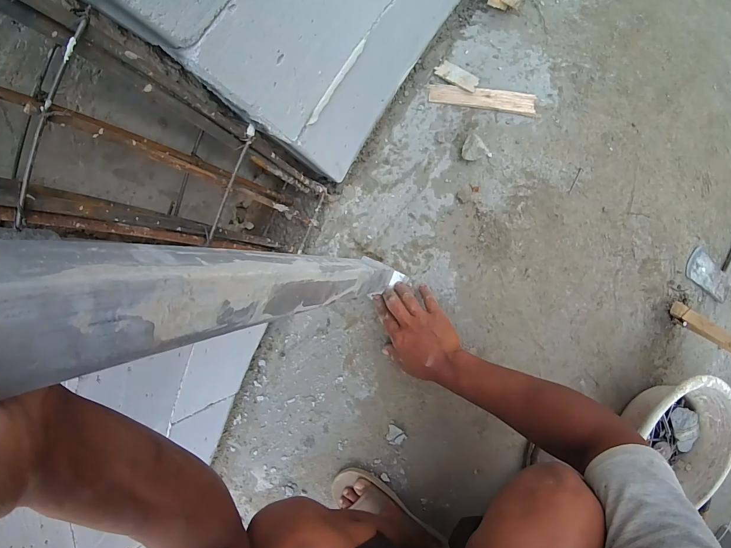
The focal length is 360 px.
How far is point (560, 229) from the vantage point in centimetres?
51.6

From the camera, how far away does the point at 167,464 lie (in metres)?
0.17

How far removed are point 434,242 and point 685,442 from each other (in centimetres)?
58.5

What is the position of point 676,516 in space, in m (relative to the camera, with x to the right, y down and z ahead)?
(0.222, 0.174, 0.139)

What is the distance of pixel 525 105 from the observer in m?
0.53

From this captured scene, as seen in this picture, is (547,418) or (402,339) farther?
(402,339)

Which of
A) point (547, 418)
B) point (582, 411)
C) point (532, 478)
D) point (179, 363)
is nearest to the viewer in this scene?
point (532, 478)

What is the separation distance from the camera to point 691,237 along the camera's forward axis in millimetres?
444

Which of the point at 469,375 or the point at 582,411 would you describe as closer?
the point at 582,411

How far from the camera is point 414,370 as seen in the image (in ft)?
1.63

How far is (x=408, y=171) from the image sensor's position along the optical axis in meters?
0.59

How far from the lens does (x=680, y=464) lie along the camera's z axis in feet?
1.25

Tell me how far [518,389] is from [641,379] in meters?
0.33

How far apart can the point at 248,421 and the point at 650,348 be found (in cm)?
76.3

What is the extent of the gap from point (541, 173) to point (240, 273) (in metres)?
0.53

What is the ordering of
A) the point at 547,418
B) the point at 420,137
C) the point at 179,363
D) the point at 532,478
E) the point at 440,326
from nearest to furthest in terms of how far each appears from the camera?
1. the point at 532,478
2. the point at 547,418
3. the point at 179,363
4. the point at 440,326
5. the point at 420,137

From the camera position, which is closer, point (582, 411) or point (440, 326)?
point (582, 411)

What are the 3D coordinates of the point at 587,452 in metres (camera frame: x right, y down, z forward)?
(0.216, 0.174, 0.273)

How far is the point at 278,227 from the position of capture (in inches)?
25.07

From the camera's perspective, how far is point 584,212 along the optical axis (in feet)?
1.66

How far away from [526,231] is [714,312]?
16.66 inches

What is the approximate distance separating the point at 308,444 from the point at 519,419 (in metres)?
0.41

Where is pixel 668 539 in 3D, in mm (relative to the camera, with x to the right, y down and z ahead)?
(201, 177, 124)
